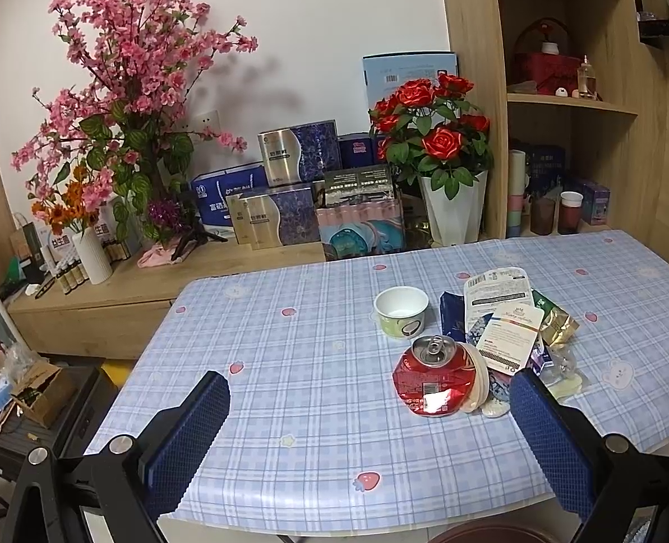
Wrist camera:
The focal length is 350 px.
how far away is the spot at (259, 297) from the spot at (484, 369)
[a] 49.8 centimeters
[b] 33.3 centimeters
a
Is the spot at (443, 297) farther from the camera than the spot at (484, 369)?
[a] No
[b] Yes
b
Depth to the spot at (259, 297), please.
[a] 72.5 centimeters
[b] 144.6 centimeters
a
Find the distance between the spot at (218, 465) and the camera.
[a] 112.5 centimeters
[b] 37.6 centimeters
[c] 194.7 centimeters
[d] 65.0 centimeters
b
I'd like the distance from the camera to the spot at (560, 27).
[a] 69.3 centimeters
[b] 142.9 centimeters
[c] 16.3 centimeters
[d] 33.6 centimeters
a
